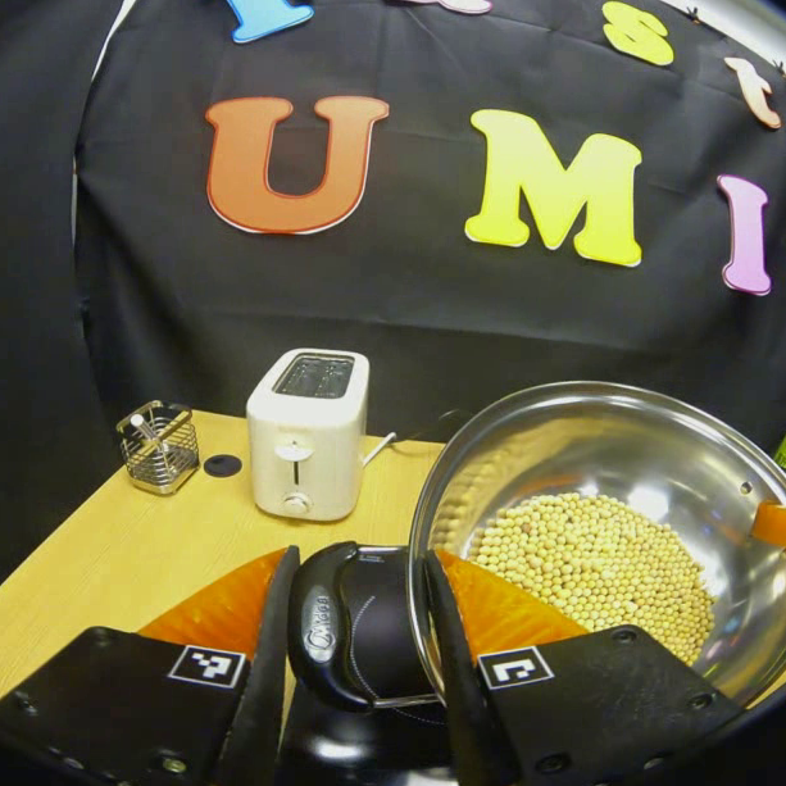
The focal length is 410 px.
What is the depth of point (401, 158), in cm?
57.6
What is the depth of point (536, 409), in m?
0.217
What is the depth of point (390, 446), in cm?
62.9
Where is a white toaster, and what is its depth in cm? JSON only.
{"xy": [305, 405], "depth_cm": 40.3}
